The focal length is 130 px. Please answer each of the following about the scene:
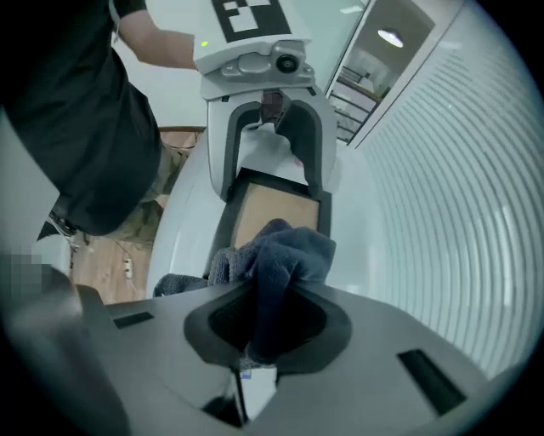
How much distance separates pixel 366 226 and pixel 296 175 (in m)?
0.124

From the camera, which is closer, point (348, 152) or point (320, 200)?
point (320, 200)

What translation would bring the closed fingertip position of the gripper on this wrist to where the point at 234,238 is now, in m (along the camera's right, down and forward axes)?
(-0.030, -0.030, 0.012)

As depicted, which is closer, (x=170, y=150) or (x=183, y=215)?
(x=183, y=215)

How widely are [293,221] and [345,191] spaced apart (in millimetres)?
103

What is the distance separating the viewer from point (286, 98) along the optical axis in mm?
94

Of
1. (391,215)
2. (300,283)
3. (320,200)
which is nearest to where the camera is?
(300,283)

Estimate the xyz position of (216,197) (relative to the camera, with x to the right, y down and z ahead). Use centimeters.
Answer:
(-6.5, -1.8, 13.8)

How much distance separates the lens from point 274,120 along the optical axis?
16.2 centimetres

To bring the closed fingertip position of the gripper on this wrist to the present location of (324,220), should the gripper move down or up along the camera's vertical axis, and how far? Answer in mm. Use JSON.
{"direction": "up", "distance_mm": 45}

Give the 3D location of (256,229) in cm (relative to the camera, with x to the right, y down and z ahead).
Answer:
(-1.6, 1.6, 12.4)

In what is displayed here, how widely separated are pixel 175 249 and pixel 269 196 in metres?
0.117

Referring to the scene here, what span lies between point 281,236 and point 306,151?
96mm

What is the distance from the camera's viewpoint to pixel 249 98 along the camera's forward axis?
0.087 metres

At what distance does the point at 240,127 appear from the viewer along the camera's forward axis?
10.4cm

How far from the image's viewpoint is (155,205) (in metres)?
0.284

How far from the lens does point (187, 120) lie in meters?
1.244

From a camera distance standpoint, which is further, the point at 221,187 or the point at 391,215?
the point at 391,215

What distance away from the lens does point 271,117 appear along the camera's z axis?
16.1 cm

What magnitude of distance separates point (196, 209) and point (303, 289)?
13.0cm

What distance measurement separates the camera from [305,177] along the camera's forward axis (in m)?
0.141

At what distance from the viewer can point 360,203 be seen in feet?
0.559

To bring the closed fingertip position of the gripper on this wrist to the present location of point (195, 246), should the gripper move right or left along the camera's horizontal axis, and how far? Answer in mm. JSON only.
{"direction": "left", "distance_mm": 74}

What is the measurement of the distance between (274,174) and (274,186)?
2.9 centimetres

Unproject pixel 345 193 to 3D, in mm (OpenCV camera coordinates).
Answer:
(106, -29, 171)

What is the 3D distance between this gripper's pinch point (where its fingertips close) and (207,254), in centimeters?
6.1

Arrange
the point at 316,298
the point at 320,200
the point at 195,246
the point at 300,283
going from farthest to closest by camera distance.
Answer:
the point at 320,200, the point at 195,246, the point at 300,283, the point at 316,298
